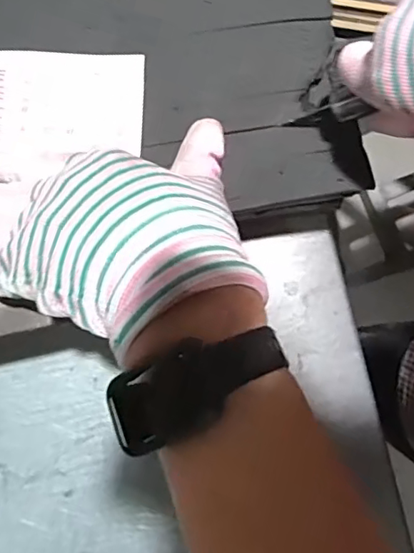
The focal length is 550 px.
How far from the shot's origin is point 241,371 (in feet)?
0.67

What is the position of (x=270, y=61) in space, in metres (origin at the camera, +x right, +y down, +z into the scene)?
(0.039, -0.133, 0.318)

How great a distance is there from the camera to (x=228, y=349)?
0.20 m

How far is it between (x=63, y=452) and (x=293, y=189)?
0.722ft

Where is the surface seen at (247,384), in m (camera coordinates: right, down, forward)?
(0.014, 0.033, 0.202)

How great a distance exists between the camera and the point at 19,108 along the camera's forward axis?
310 millimetres

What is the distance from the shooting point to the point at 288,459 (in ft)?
0.66

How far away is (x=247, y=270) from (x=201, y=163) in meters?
0.10

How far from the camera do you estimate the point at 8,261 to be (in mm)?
260

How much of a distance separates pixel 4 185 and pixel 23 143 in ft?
0.11

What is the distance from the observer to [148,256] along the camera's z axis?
0.730 feet

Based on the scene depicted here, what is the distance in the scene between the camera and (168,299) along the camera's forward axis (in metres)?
0.21

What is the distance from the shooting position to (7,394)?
0.38 m

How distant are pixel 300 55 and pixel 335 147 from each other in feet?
0.20

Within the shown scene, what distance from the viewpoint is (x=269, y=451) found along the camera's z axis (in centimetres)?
20.1

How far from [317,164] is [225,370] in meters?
0.16

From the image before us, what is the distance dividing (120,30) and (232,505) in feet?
0.84

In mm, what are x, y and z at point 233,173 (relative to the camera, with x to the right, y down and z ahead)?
(15, -63, 316)
